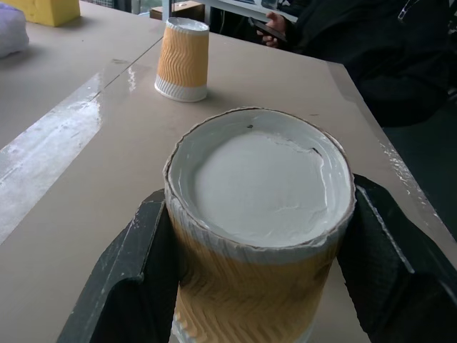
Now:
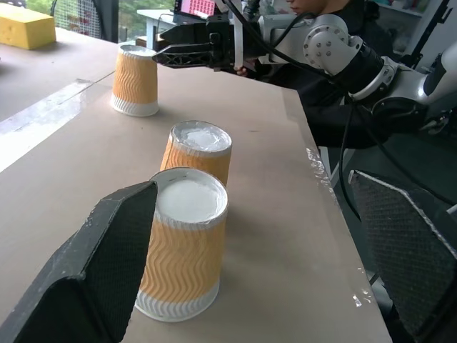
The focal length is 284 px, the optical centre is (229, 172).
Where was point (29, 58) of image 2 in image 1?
[57, 36]
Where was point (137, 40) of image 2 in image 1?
[151, 11]
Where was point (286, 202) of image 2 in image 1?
hidden
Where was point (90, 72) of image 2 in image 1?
[124, 50]
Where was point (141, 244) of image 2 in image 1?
on the gripper
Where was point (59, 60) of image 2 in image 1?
[88, 37]
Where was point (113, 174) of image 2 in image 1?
hidden
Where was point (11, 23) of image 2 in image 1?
out of view
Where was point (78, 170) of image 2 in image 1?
[141, 172]
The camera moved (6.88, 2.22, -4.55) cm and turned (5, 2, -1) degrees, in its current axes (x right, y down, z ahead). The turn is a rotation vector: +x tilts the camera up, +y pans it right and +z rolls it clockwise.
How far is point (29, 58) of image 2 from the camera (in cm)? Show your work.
In image 1: (57, 36)
Lens distortion: small
With the camera's turn undone = (57, 36) rotated by (-5, -2, 1) degrees = (52, 60)
Shift in x = 52 − 29 = 23 px
Pixels from centre = 52 − 229 = -177 px
Depth = (focal length × move right − pixels from centre × move ahead) ÷ shift = (284 × 6.88 − (-177) × (-4.55)) ÷ 23 = (1953.92 − 805.35) ÷ 23 = 1148.57 ÷ 23 = 49.9 cm
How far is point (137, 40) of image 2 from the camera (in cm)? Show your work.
In image 1: (151, 11)
Lens distortion: small
With the camera's turn undone = (151, 11) rotated by (-5, -2, 1) degrees = (146, 40)
Shift in x = 146 − 137 = 9 px, too small to triangulate
Depth ≈ 151.1 cm
